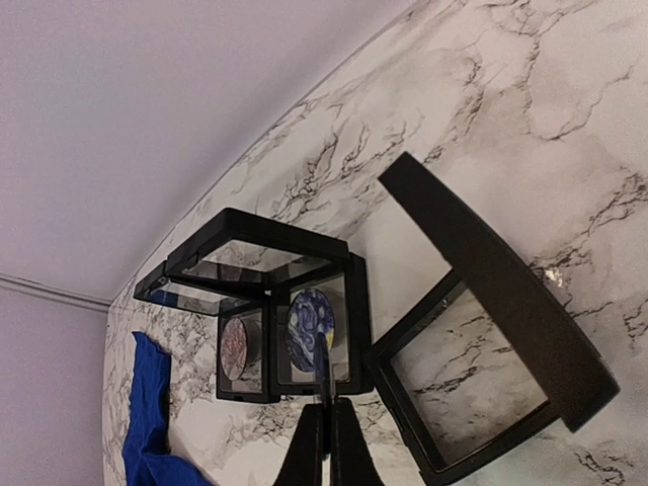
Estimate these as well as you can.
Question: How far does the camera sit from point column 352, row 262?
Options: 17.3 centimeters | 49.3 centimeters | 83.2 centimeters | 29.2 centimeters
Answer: 17.3 centimeters

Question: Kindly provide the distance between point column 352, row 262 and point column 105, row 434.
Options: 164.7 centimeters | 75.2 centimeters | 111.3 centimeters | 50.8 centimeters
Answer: 75.2 centimeters

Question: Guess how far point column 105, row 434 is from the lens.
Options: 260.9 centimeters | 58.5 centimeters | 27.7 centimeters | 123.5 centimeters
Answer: 58.5 centimeters

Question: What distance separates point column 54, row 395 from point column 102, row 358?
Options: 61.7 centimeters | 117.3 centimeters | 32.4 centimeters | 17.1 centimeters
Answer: 17.1 centimeters

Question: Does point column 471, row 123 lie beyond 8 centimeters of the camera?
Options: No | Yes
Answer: Yes

